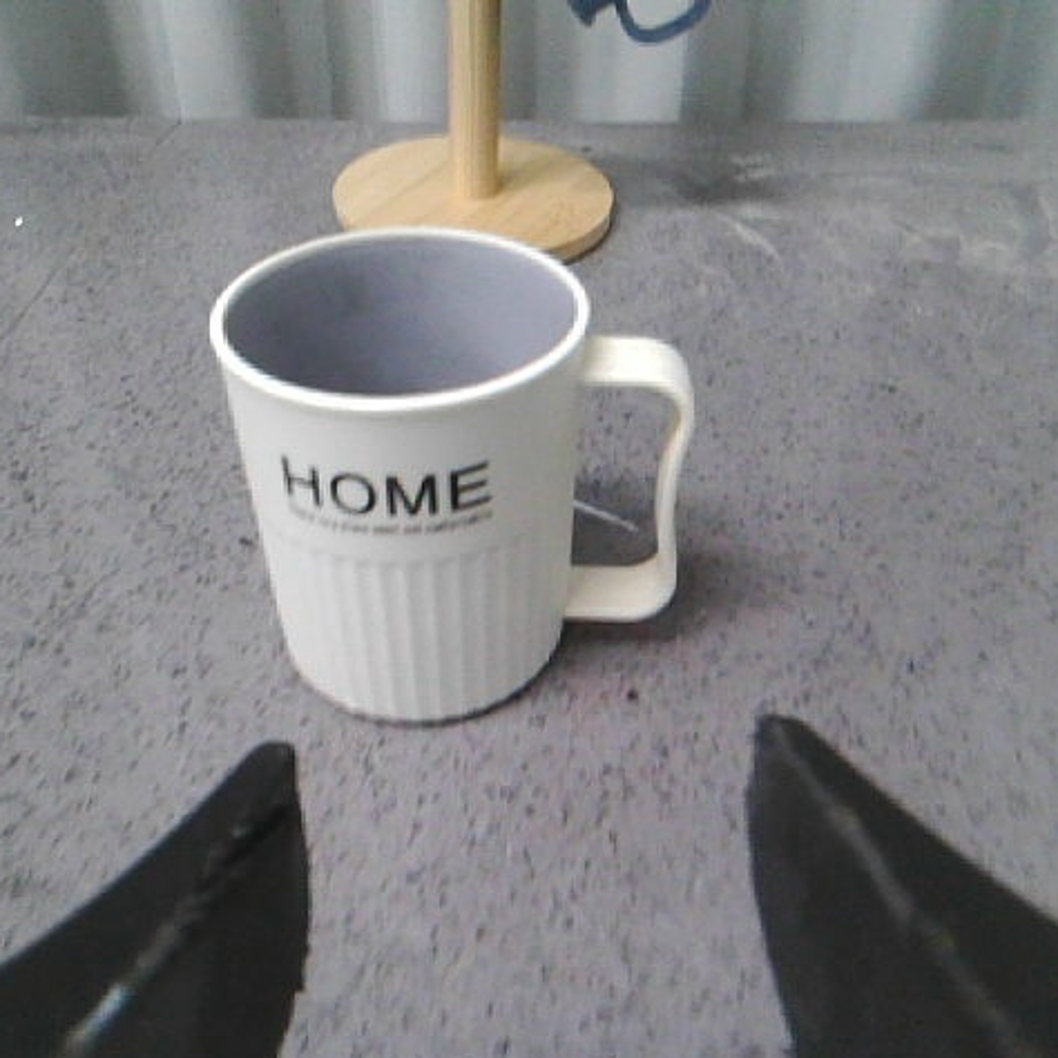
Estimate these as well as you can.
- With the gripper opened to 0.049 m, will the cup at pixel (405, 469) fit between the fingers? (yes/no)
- no
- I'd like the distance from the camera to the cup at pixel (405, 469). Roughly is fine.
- 0.22 m
